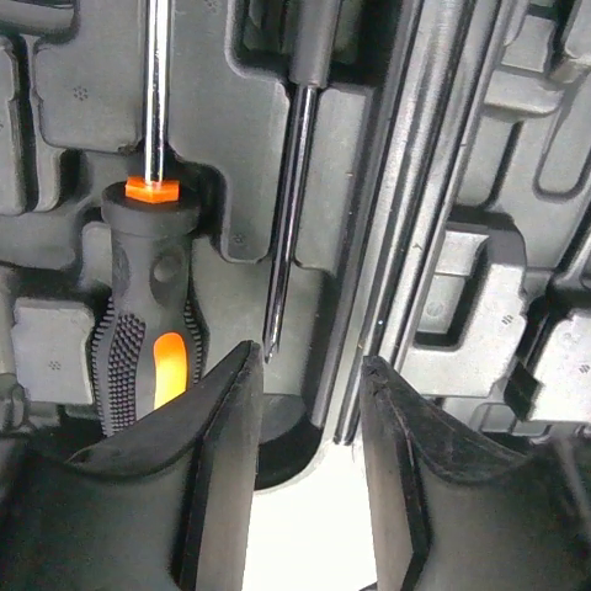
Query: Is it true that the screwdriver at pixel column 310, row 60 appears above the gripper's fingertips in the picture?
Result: Yes.
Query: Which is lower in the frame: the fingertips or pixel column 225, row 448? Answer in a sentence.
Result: In the frame, pixel column 225, row 448 appears lower than the fingertips.
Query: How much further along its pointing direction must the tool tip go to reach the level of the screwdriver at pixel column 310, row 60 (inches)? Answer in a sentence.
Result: Moving straight along its axis, the tool tip reaches the level of the screwdriver at pixel column 310, row 60 after 1.7 inches.
